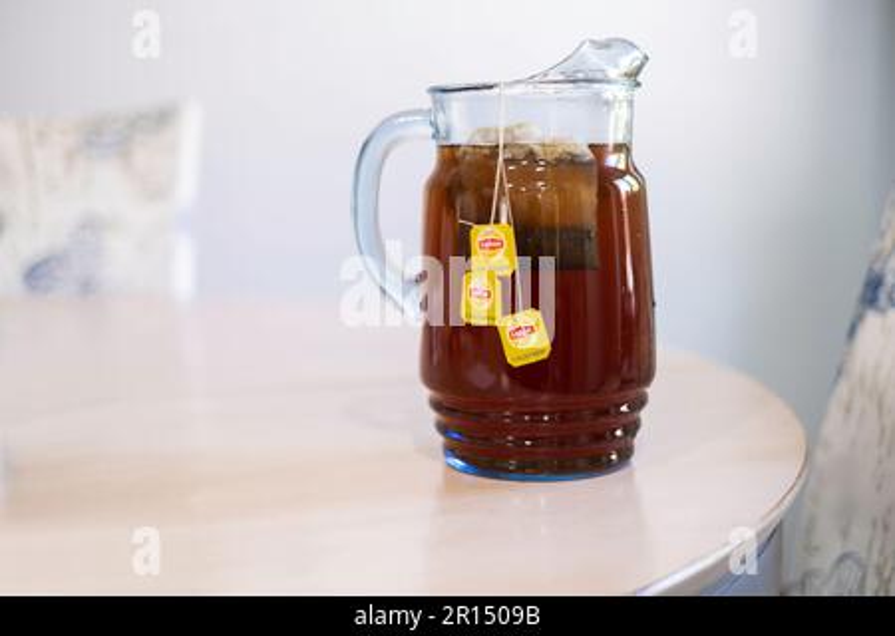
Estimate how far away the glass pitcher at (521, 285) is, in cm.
67.4
